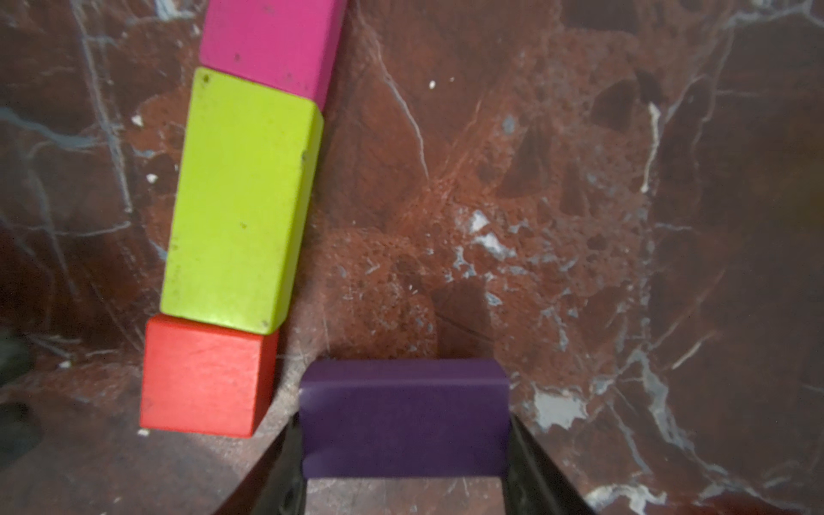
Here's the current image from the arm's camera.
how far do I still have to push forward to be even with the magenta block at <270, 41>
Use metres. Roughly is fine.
Around 0.02 m forward.
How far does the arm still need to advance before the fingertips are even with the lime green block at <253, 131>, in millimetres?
16 mm forward.
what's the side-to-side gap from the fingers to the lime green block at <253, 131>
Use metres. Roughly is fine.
For the lime green block at <253, 131>: 0.04 m left.
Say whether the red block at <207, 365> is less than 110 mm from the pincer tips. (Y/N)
Y
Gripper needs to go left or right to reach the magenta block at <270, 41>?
The magenta block at <270, 41>? left.
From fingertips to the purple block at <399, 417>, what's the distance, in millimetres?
It measures 14 mm.
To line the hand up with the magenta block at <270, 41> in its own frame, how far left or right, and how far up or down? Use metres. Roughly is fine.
The in-plane displacement from the gripper axis to the magenta block at <270, 41> amounts to 0.03 m left and 0.10 m up.
